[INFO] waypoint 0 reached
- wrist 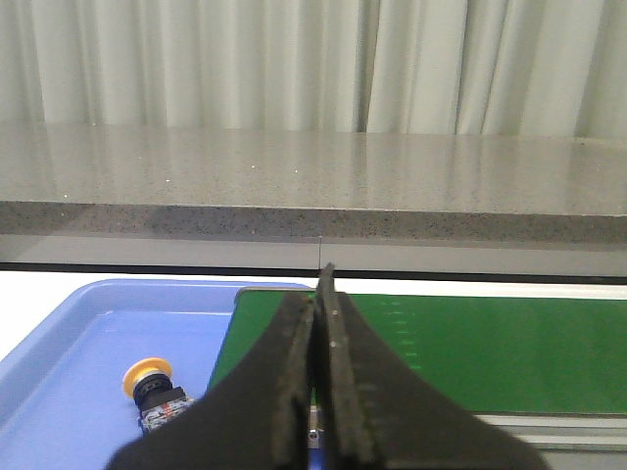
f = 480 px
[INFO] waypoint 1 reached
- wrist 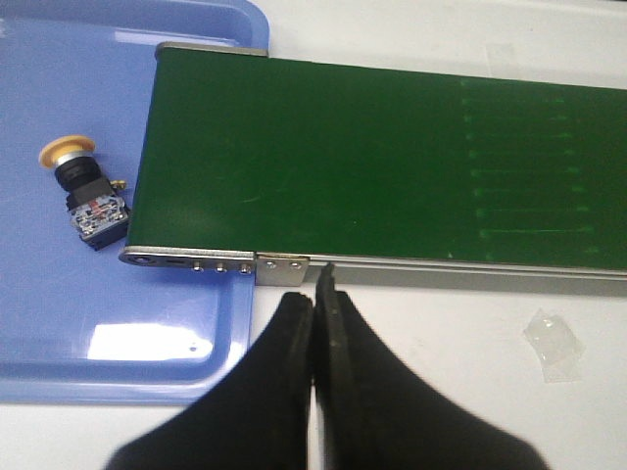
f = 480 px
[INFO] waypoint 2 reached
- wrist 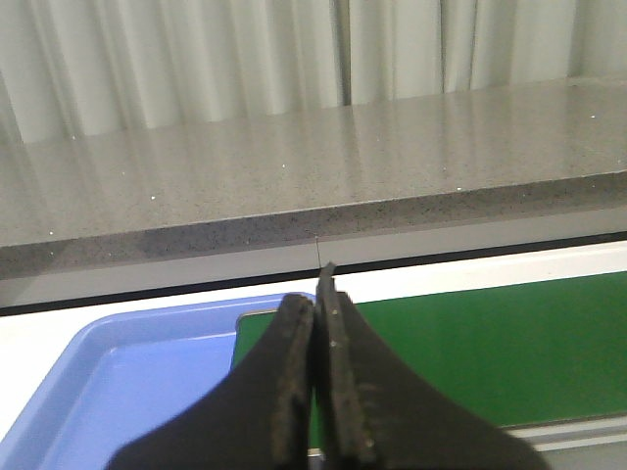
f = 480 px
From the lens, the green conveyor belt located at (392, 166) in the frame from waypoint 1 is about 32.7 cm away.
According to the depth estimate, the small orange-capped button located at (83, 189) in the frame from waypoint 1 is 33.1 cm from the camera.
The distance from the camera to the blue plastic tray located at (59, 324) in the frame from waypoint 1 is 32.4 cm.
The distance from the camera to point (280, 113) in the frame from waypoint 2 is 118.9 cm.
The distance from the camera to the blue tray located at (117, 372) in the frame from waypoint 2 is 48.4 cm.
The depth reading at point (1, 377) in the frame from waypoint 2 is 49.8 cm.
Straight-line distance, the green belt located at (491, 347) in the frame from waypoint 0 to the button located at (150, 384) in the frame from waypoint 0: 26.1 cm.
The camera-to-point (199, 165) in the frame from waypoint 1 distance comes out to 31.0 cm.
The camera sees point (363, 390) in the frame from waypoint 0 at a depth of 7.0 cm.
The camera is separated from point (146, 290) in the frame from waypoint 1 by 33.9 cm.
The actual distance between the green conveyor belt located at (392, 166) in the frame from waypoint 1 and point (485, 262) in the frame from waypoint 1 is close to 8.7 cm.
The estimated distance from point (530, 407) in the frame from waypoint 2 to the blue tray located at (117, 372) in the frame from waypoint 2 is 38.1 cm.
